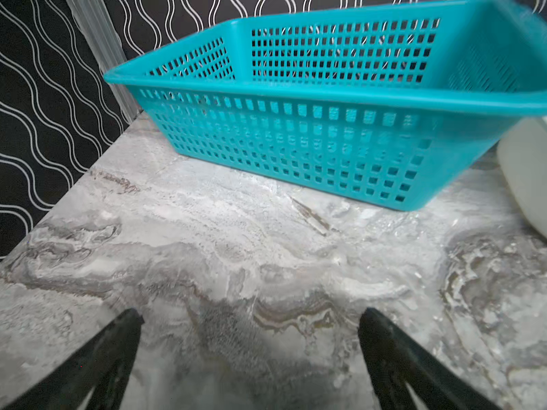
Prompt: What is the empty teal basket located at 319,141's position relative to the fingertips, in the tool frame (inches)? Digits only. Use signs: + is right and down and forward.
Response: (+2.1, -1.6, +4.6)

